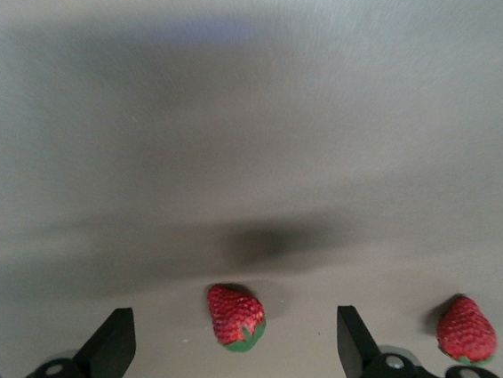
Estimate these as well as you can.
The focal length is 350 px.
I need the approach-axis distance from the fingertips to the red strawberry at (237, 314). Approx. 2.3 cm.
